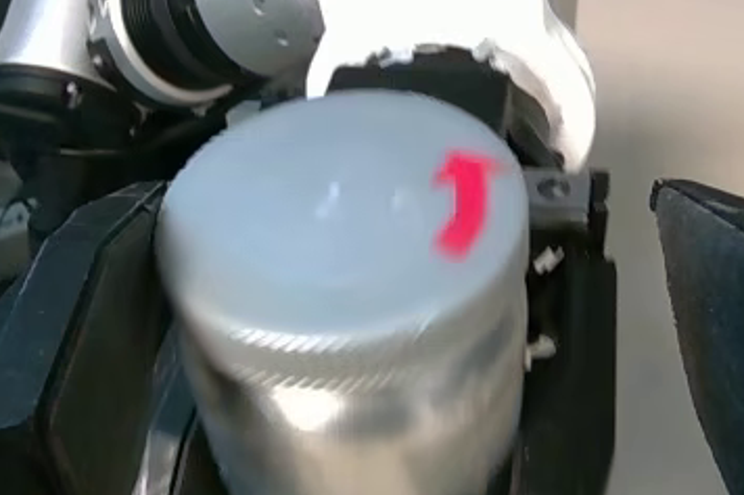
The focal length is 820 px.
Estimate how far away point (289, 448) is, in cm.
11.1
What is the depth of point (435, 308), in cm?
10.2
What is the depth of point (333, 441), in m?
0.109
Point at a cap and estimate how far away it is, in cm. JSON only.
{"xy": [318, 226], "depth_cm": 11.2}
